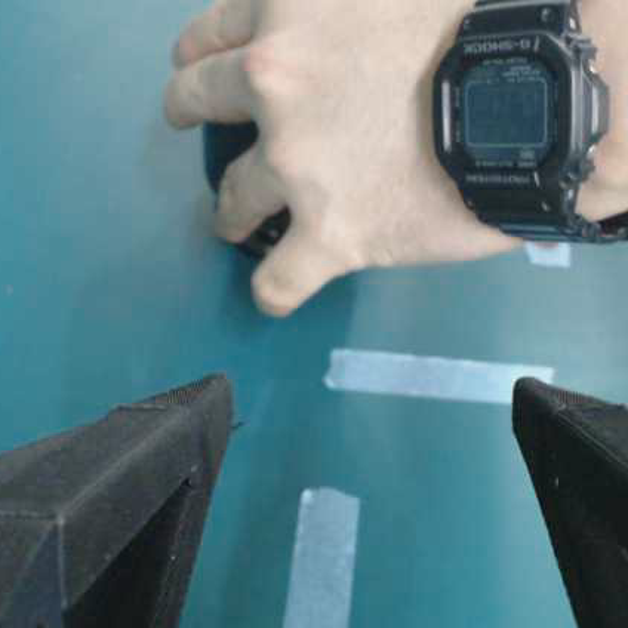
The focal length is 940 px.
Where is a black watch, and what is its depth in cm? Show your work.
Location: (520, 92)
Endpoints: (443, 164), (610, 99)
Apparent span = √((610 - 443)² + (164 - 99)²) = 179 px
Real span ≈ 4.3 cm
Distance = focal length · real span / apparent span = 940 · 4.3 / 179 = 22.6 cm
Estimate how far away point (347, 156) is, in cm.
25.4
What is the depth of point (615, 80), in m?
0.216
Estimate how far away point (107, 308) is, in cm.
33.5
